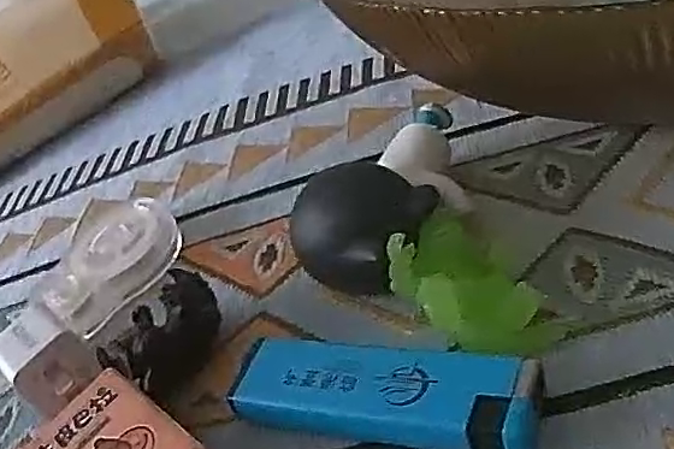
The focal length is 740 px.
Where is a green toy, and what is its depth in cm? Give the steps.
Position in the image: (449, 273)
Edges: (412, 241), (532, 355)
Size in the image = sqrt((532 - 412)^2 + (355 - 241)^2) = 166 px
Real size: about 4.3 cm
Depth = focal length * real size / size in the image = 740 * 4.3 / 166 = 19.2 cm
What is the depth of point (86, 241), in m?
0.273
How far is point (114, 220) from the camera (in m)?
0.276
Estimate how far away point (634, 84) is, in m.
0.179
